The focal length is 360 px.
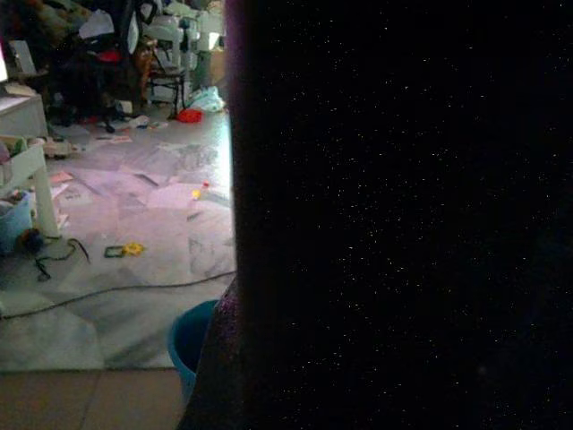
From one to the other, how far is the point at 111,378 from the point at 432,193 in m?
1.089

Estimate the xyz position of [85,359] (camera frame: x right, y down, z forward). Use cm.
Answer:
(-54.1, 39.3, 96.8)

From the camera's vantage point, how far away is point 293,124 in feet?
0.167

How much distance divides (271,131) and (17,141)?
1431mm

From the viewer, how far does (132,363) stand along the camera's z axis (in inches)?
38.40

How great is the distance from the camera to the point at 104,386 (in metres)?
0.913

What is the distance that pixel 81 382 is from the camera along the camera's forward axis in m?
0.912

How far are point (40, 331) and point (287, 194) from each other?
1.245 meters

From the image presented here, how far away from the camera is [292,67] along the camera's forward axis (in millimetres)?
49

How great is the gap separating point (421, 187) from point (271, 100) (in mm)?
25

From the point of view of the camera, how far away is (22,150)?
1150mm

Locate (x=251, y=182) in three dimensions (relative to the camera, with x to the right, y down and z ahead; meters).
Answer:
(-0.005, -0.004, 0.053)

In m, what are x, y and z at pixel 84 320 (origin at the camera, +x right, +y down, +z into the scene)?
(-0.605, 0.320, 1.076)

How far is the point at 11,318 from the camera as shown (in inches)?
41.38

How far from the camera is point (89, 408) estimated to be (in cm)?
86.2

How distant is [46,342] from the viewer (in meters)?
0.997

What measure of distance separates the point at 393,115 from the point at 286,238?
2.4cm

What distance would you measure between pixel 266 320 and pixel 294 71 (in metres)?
0.039
